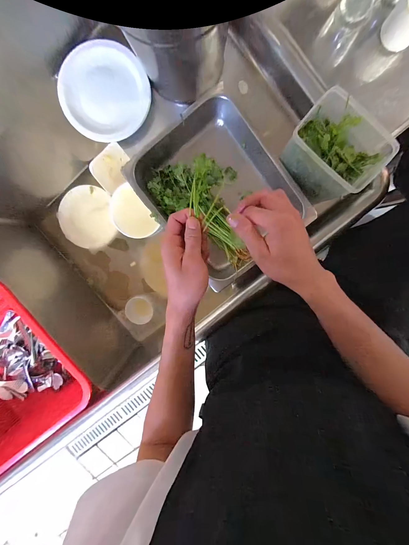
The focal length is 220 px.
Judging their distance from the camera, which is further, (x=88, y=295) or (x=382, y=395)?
(x=88, y=295)

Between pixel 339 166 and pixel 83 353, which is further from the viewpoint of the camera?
pixel 83 353

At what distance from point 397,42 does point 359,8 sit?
3.83 inches

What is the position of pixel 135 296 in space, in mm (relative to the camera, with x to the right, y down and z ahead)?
(-263, 93, 834)

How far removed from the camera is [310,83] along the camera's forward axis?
1.367ft

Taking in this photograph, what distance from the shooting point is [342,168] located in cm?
39.0

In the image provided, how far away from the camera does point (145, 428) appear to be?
348 mm

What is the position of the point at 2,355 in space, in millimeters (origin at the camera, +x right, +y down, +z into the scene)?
(-667, 274, 724)

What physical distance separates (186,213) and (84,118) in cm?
40.1

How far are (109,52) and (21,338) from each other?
817 mm

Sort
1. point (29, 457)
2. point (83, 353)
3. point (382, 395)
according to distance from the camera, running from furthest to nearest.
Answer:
1. point (83, 353)
2. point (29, 457)
3. point (382, 395)

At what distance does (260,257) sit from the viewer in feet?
0.93

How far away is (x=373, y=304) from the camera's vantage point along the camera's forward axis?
41.6 cm

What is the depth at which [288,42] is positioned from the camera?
16.36 inches

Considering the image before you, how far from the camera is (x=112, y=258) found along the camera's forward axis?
2.741 ft

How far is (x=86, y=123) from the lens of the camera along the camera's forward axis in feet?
1.61

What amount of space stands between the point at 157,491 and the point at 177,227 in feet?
0.96

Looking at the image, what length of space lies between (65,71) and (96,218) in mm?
439

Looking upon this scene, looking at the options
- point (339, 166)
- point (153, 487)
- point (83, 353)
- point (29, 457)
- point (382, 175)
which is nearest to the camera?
point (153, 487)

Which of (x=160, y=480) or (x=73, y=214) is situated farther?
(x=73, y=214)

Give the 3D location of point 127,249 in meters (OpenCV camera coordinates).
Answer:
(-0.290, -0.086, 0.831)

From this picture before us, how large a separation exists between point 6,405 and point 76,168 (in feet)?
2.81

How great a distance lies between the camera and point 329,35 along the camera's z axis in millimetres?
464
